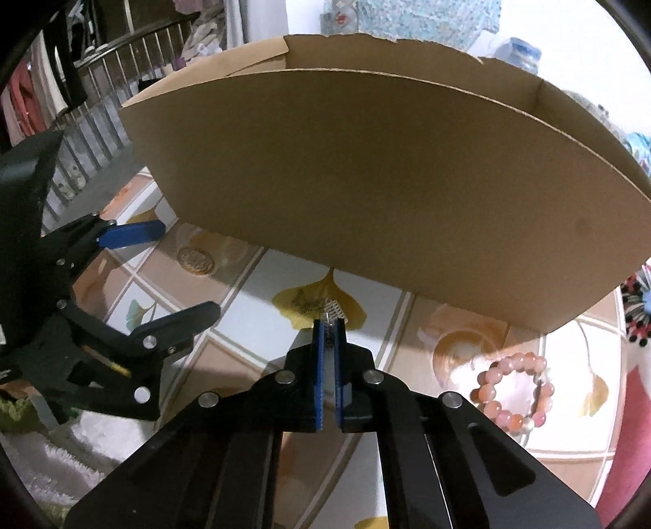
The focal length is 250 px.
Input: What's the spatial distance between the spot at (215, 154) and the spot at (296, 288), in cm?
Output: About 8.4 cm, straight-line.
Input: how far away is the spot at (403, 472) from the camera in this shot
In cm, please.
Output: Somewhere near 4.2 cm.
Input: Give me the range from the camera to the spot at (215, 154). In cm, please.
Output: Depth: 9.4 cm.
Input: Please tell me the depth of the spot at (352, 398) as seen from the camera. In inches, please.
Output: Depth: 2.9 in.
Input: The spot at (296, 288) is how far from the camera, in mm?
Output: The spot at (296, 288) sits about 143 mm away.
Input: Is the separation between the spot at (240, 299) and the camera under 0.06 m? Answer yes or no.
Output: no
